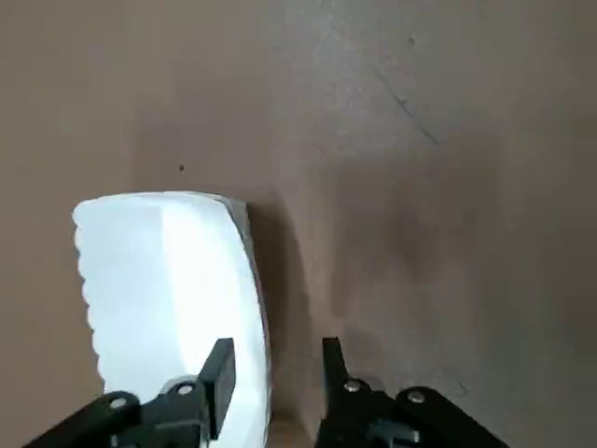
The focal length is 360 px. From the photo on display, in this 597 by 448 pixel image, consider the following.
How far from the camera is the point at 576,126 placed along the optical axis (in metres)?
0.134

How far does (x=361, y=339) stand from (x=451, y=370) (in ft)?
0.140

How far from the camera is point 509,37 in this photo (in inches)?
5.28

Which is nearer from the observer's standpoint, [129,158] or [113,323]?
[113,323]

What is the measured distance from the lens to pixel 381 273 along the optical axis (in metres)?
0.166

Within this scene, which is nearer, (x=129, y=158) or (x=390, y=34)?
(x=390, y=34)

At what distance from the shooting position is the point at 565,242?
142mm

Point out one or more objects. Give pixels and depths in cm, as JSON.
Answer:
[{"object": "white box", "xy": [168, 289], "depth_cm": 15.4}]

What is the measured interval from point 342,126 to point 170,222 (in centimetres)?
8.4

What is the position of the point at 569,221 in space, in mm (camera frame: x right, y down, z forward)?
(106, -2, 140)

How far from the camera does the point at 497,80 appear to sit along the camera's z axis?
0.138m

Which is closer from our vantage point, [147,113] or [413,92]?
[413,92]

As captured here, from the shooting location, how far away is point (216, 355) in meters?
0.134

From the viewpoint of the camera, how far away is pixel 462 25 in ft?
0.452

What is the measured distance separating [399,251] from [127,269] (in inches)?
4.65

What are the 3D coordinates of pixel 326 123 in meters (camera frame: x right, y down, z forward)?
(0.012, -0.045, 0.160)

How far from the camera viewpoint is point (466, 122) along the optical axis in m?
0.144

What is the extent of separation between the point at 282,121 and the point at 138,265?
8.9 cm
